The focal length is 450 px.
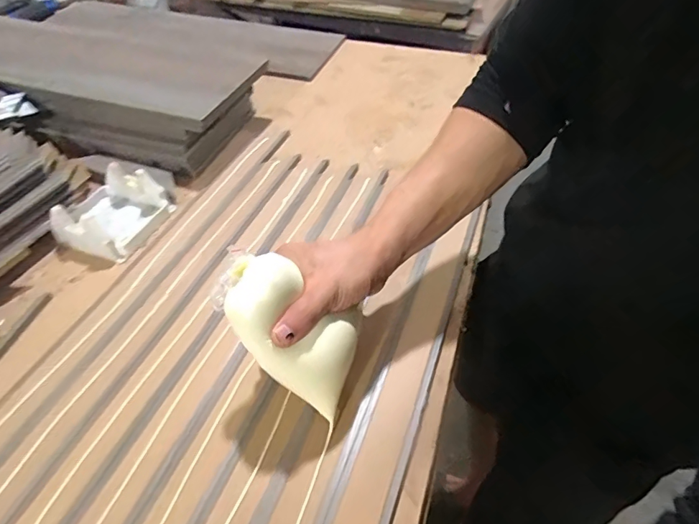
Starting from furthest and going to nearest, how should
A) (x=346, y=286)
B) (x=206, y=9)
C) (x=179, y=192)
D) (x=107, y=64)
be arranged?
(x=206, y=9), (x=107, y=64), (x=179, y=192), (x=346, y=286)

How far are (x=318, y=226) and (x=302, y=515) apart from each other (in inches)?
12.70

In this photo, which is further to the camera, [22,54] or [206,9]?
[206,9]

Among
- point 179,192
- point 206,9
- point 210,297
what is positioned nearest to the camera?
point 210,297

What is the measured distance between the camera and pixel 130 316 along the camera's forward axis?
47.4cm

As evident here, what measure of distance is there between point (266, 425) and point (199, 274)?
200 mm

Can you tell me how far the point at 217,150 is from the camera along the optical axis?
67.5 cm

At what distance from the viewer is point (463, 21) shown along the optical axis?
1.518 meters

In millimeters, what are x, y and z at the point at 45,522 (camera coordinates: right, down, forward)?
(-229, 196, 339)

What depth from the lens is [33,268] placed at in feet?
1.730

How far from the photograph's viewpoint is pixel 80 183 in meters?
0.589

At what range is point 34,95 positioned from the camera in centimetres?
64.3

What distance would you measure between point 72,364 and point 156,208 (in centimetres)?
24.5

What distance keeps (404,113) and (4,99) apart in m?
0.577

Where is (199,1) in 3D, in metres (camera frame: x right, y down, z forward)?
(-0.606, -1.050, 1.825)

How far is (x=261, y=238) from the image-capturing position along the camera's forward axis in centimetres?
54.5

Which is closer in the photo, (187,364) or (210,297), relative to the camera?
(187,364)

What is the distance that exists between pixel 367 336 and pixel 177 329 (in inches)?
7.66

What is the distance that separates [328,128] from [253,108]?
0.149m

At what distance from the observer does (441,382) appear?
0.420 meters

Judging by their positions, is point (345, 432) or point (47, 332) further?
point (47, 332)

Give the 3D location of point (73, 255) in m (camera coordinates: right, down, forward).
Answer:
(-0.330, -0.008, 0.540)

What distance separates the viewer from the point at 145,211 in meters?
0.600
